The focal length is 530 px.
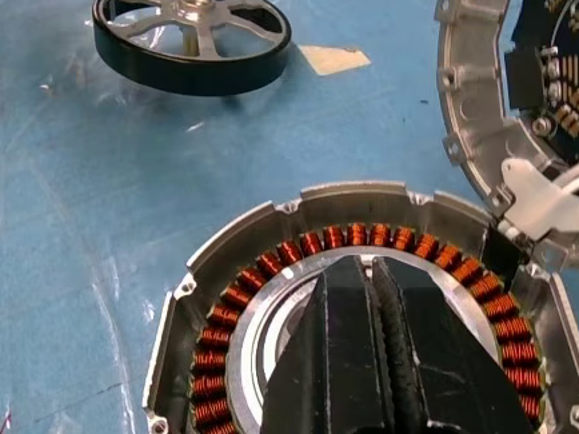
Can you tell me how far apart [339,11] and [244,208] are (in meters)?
0.139

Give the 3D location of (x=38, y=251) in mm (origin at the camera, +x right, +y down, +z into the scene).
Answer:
(-90, 13, 192)

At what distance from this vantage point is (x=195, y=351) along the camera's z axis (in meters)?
0.125

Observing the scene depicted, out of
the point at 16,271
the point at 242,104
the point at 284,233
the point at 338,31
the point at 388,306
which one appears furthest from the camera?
the point at 338,31

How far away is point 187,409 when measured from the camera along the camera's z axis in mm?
120

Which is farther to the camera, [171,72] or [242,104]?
[242,104]

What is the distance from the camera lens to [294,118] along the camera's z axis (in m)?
0.222

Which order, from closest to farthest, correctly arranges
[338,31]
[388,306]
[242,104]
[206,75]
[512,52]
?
[388,306], [512,52], [206,75], [242,104], [338,31]

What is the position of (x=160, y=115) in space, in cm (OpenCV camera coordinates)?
(-5.6, -4.4, 23.4)

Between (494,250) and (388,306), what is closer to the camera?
(388,306)

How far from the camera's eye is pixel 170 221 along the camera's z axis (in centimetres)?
19.4

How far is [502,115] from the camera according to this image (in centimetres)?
12.2

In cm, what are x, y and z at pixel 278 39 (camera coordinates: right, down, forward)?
(-0.5, -7.7, 23.1)

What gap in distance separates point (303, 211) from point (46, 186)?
0.408ft

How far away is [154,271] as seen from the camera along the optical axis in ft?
0.590

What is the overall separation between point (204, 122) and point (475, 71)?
5.16 inches

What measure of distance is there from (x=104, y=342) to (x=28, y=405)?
2.7cm

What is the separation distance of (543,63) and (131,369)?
137 mm

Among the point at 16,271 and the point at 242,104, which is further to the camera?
the point at 242,104

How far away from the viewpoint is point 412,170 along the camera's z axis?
0.194 meters

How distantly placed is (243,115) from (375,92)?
58mm

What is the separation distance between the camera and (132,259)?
0.184 metres

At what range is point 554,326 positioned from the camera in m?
0.114
